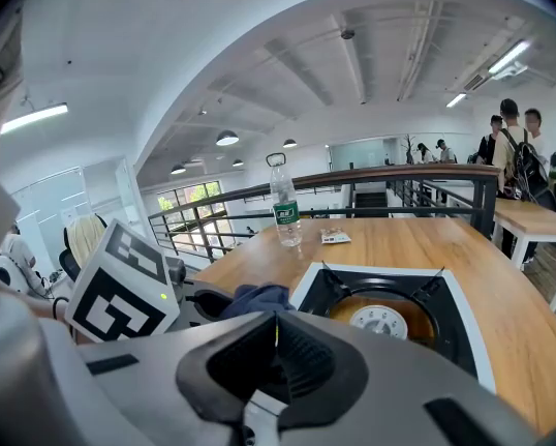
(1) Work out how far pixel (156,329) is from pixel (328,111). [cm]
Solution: 610.5 cm.
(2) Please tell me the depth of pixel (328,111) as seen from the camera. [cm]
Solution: 450.9 cm.
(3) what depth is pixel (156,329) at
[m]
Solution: 0.070 m.
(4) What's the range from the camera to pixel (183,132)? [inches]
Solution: 146.7 in.
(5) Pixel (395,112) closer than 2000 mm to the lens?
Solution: No.
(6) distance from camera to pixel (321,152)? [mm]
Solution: 5339 mm.
